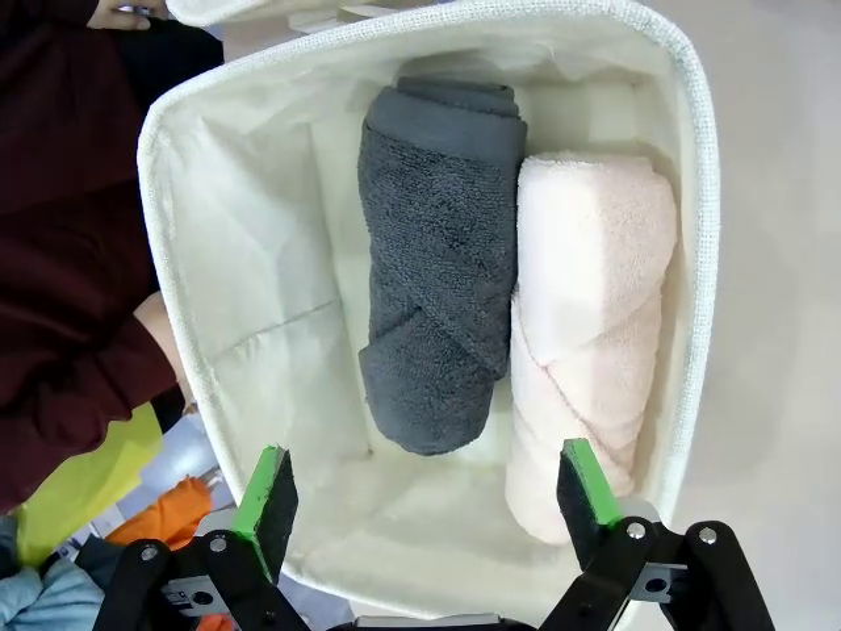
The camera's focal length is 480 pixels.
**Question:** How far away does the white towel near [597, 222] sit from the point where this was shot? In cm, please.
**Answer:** Approximately 18.5 cm.

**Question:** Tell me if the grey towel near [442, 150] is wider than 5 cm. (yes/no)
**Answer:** Yes.

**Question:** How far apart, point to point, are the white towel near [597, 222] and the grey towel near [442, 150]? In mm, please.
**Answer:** Approximately 74 mm.

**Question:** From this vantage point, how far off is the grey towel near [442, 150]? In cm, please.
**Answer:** Approximately 20.1 cm.

